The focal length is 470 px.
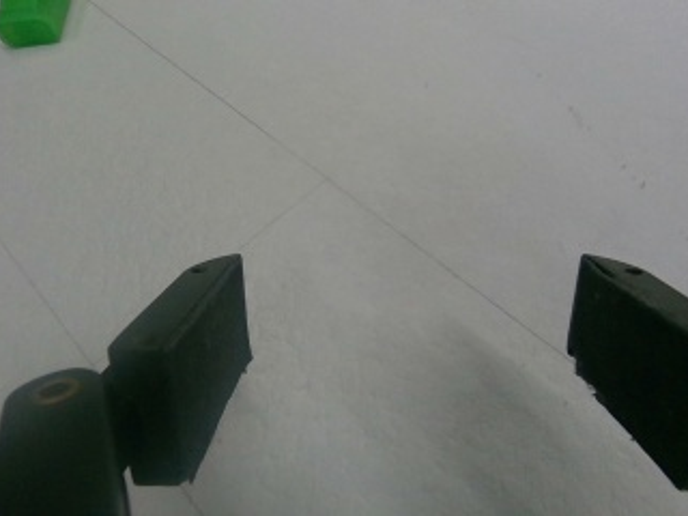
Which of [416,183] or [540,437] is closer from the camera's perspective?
[540,437]

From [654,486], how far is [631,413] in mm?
58

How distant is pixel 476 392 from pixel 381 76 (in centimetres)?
13.5

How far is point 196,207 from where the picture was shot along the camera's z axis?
0.17 meters

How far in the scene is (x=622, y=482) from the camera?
0.12 metres

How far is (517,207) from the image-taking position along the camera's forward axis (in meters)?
0.16

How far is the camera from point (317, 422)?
0.13m

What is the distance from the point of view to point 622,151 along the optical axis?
171 mm

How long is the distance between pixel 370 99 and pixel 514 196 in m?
0.07

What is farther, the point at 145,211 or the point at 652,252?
the point at 145,211

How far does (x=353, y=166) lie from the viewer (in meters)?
0.17

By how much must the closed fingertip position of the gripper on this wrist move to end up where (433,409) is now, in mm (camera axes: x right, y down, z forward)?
(11, 36, 18)

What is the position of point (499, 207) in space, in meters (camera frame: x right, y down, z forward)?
(0.055, -0.018, 0.161)

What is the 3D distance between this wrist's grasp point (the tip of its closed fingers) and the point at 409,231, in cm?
5.0

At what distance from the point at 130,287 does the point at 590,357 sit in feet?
0.44

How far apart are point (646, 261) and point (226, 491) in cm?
14.5

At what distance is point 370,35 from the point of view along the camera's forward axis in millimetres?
212

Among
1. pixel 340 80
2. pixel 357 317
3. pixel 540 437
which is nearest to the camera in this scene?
pixel 540 437

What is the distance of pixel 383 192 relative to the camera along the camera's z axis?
0.17 metres

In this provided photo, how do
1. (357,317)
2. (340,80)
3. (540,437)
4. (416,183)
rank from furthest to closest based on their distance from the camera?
(340,80), (416,183), (357,317), (540,437)

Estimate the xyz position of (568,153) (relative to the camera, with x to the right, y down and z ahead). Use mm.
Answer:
(85, -39, 171)

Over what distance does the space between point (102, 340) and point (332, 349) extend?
0.231 feet

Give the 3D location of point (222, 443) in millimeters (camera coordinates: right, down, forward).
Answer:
(-33, 51, 128)

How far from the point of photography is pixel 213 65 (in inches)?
8.11

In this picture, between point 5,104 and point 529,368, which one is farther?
point 5,104

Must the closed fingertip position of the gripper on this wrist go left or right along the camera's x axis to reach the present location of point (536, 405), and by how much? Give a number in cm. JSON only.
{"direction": "right", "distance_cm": 4.0}

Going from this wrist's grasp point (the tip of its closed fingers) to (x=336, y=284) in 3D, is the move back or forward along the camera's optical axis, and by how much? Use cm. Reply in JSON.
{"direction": "forward", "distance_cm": 3.9}
